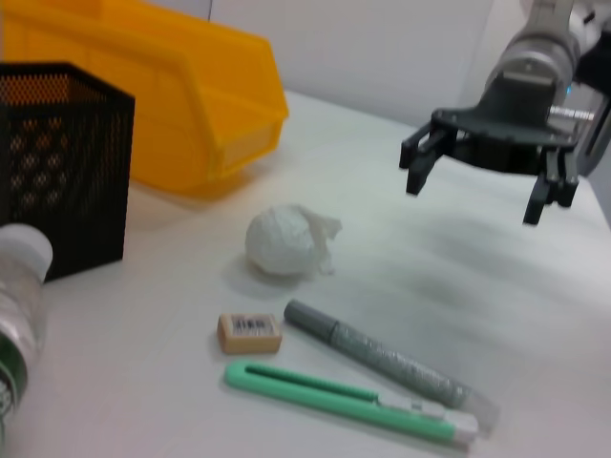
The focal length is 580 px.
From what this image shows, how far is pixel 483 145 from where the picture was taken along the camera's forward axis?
39.9 cm

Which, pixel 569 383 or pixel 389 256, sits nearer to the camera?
pixel 569 383

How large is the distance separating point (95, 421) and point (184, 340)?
7.1 centimetres

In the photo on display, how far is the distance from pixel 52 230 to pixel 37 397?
9.9cm

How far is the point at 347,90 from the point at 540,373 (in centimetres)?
62.0

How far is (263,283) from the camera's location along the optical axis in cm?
38.9

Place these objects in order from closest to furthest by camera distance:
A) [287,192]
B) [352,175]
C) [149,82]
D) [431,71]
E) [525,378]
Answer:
[525,378] → [149,82] → [287,192] → [352,175] → [431,71]

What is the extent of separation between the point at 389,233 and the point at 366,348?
192 mm

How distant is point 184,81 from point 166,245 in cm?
11.9

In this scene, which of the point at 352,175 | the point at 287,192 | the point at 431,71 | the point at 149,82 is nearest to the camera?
the point at 149,82

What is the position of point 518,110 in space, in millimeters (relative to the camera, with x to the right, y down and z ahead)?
(157, -87, 421)

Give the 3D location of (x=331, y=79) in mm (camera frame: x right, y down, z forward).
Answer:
(50, -234, 897)

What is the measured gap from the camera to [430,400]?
31.4 cm

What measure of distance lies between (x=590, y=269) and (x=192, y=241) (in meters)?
0.355

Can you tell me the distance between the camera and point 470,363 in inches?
14.18

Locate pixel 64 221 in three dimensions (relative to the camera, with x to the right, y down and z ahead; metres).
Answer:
(-0.132, -0.006, 0.329)

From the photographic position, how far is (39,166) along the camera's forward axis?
303 millimetres

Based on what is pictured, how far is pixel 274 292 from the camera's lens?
383mm

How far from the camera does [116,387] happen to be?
0.917 ft

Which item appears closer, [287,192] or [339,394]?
[339,394]

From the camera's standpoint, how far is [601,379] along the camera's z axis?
1.228 feet

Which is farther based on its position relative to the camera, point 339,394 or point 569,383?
point 569,383

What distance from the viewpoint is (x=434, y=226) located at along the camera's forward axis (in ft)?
1.773
